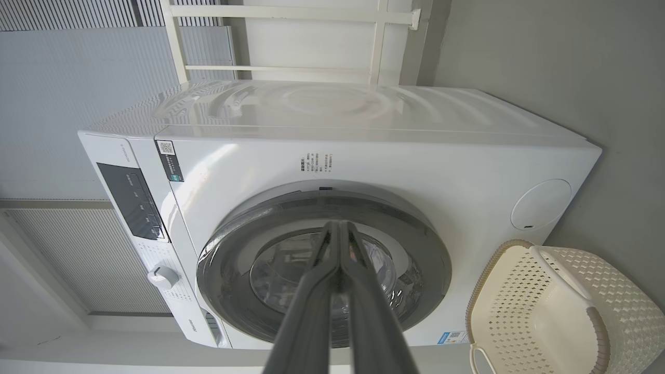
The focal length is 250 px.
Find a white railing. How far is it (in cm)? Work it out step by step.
Location: (380, 17)
Opposite edges: (169, 42), (383, 42)
Apparent size = 383 − 169 = 214 px
Physical size ≈ 74.3 cm
Depth = focal length × physical size / apparent size = 250 × 74.3 / 214 = 86.8 cm
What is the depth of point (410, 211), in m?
0.362
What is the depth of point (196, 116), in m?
0.377
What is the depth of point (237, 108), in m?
0.410
